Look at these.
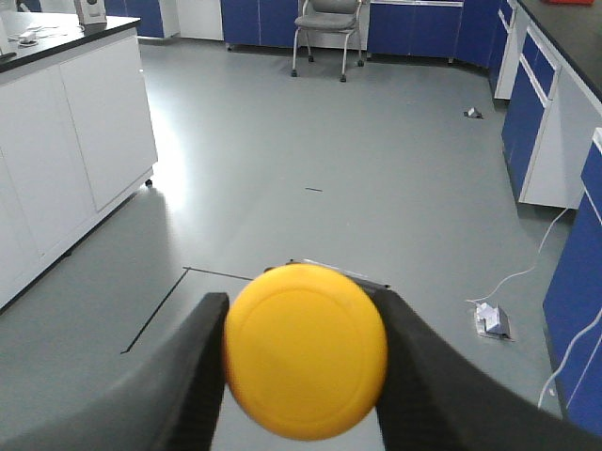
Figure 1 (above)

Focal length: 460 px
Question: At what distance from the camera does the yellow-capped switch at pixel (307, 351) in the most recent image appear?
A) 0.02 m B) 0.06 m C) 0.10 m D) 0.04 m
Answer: C

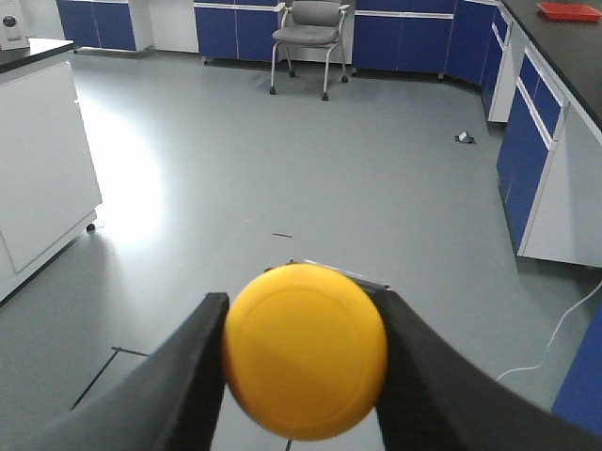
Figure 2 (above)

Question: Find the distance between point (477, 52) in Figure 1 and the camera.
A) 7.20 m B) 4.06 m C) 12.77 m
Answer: B

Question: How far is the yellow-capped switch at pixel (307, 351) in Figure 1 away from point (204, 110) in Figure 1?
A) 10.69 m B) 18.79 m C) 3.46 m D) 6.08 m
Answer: C

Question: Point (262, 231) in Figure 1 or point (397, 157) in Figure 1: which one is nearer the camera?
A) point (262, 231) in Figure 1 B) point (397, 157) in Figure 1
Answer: A

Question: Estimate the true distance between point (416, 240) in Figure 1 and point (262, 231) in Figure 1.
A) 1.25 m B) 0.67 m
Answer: B

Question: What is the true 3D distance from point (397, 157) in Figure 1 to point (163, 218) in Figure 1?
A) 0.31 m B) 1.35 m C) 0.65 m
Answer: B

